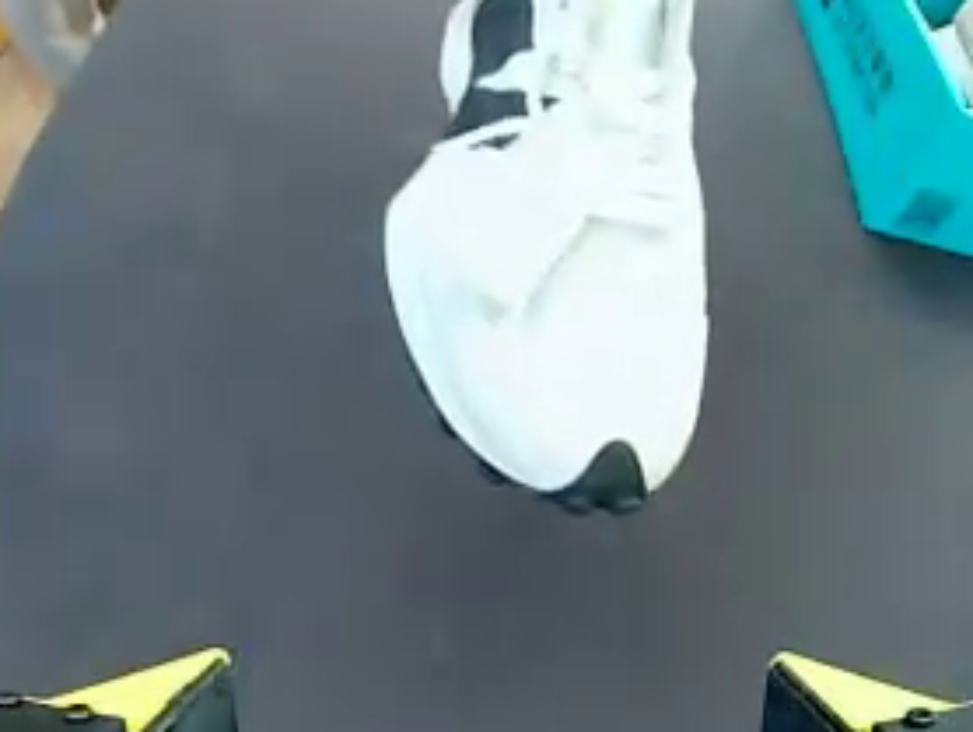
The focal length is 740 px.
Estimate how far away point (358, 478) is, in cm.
39.0
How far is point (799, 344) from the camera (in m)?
0.46
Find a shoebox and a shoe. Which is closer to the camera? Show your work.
Shoebox: at (946, 176), depth ≈ 44.2 cm
Shoe: at (540, 236), depth ≈ 21.5 cm
Depths: 21.5 < 44.2
Answer: shoe
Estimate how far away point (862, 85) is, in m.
0.51
